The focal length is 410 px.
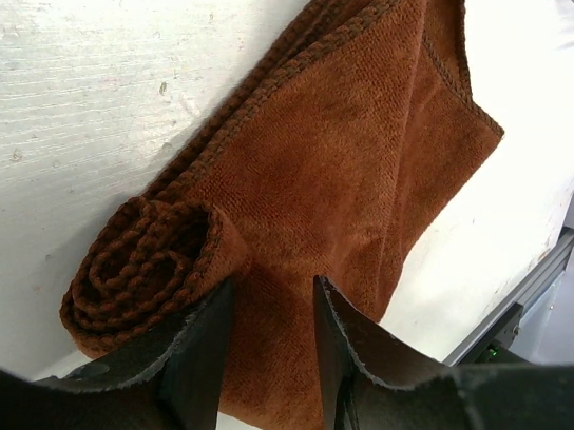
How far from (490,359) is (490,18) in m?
0.38

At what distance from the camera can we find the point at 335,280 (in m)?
0.20

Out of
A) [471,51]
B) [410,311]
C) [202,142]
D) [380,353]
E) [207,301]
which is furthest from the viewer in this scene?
[410,311]

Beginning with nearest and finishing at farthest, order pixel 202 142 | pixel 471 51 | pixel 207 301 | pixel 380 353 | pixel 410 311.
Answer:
pixel 380 353 < pixel 207 301 < pixel 202 142 < pixel 471 51 < pixel 410 311

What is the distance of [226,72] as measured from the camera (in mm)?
137

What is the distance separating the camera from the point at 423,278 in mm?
303

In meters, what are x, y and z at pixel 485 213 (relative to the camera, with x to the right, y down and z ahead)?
(0.168, -0.001, 0.343)

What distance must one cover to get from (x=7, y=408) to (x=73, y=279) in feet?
0.32

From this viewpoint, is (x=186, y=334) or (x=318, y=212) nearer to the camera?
(x=186, y=334)

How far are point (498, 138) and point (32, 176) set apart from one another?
216mm

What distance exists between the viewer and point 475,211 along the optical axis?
12.76 inches

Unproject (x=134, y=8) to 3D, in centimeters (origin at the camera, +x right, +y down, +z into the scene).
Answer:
(-4.2, -5.6, 11.2)

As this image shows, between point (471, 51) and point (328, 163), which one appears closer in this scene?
point (328, 163)

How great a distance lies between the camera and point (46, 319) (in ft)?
0.41

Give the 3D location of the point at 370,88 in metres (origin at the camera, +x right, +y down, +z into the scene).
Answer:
(0.031, -0.046, 0.149)

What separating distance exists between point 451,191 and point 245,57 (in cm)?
14.6

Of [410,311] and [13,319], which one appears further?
[410,311]

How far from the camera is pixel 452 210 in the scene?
0.964ft

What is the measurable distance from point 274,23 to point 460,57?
110mm

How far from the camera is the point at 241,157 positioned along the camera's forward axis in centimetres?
14.2

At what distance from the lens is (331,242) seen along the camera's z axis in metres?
0.18

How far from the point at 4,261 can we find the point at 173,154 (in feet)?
0.18

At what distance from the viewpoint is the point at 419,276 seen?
298 millimetres
